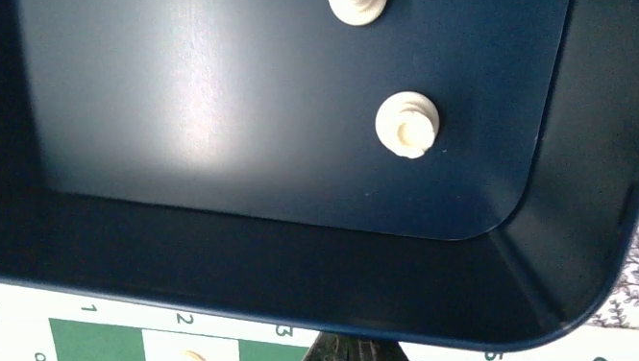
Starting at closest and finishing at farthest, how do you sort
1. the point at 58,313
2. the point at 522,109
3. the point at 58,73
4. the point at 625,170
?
the point at 625,170
the point at 522,109
the point at 58,73
the point at 58,313

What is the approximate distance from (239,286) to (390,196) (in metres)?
0.054

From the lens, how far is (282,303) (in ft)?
0.310

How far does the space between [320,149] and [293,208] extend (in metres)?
0.022

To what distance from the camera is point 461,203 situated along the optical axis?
12.6 centimetres

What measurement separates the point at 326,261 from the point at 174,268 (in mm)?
40

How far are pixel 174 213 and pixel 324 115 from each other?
5.9cm

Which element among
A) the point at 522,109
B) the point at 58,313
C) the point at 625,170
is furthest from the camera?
the point at 58,313

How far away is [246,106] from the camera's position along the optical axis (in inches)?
5.10

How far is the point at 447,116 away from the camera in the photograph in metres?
0.121

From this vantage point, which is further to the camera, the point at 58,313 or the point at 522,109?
the point at 58,313

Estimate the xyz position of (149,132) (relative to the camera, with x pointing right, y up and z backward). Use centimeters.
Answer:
(-5.4, 1.5, -13.7)

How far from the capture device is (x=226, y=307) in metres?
0.094

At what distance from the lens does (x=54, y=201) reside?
140 millimetres

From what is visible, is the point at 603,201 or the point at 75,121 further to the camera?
the point at 75,121

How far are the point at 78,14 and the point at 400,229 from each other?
11.9 centimetres

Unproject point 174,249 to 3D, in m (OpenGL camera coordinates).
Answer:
(-0.040, -0.019, -0.118)

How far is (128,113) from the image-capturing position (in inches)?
5.38

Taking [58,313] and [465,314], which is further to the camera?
[58,313]

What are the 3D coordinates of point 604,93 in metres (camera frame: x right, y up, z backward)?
(0.065, 0.020, -0.089)

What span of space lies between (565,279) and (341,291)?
5.2 centimetres

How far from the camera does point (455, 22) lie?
0.375ft

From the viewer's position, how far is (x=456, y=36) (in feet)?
0.378
